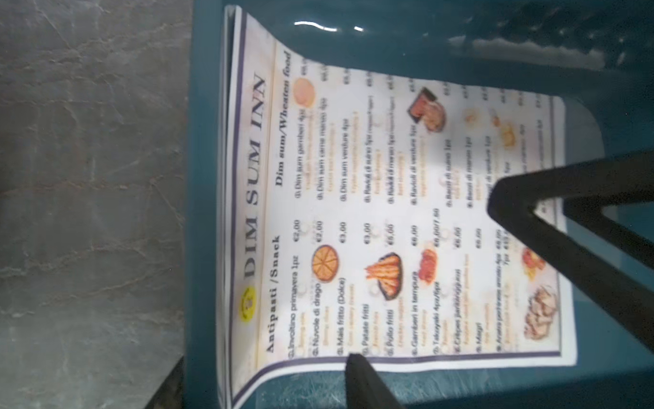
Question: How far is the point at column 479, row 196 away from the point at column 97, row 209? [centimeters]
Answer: 18.3 centimeters

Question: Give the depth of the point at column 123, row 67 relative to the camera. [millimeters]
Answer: 131 millimeters

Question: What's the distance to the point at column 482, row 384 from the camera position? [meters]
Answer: 0.175 meters

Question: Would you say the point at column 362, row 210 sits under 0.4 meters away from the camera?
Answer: Yes

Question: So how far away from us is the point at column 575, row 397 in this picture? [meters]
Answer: 0.193 meters

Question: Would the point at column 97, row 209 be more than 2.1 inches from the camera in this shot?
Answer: Yes

